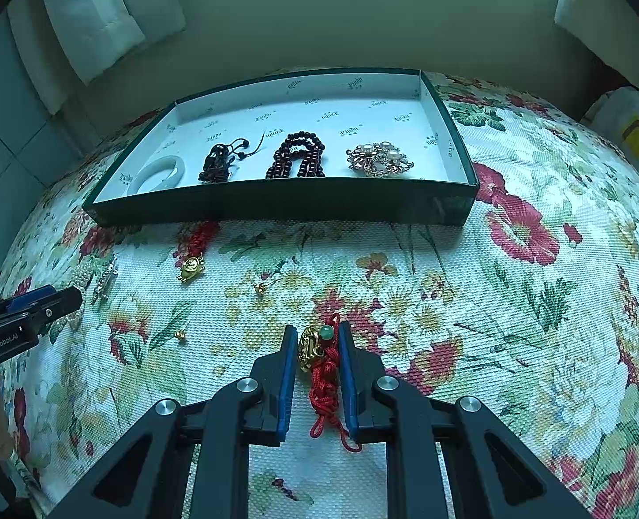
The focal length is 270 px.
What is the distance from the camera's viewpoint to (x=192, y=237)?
17.3 cm

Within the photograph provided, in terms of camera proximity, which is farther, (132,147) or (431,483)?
(132,147)

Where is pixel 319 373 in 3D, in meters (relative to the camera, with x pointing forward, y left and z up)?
(0.105, 0.000, -0.047)

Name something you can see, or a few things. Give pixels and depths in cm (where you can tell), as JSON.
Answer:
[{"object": "green bead", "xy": [327, 333], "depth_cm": 11.2}, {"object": "dark knotted cord pendant", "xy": [220, 160]}, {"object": "red cord", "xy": [201, 239]}, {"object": "shallow dark green box", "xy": [279, 204], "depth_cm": 16.1}, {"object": "floral cloth", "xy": [513, 288], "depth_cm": 12.6}]

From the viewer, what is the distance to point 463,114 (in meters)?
0.235

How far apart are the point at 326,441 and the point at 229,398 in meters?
0.061

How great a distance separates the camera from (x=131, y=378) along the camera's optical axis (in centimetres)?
12.5

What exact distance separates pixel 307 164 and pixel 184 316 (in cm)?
13.5

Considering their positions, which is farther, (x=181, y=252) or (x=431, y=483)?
(x=181, y=252)

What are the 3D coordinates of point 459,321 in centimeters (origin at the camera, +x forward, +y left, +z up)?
(12.2, -7.1, -3.1)

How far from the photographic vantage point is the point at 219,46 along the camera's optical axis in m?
0.393

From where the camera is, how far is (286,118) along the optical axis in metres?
0.256

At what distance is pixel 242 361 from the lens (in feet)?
0.416

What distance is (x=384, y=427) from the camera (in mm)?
59

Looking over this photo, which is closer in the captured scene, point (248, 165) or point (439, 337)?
point (439, 337)

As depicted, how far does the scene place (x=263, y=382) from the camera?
77 mm

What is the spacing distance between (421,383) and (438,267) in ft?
0.212

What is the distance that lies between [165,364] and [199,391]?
0.095 feet
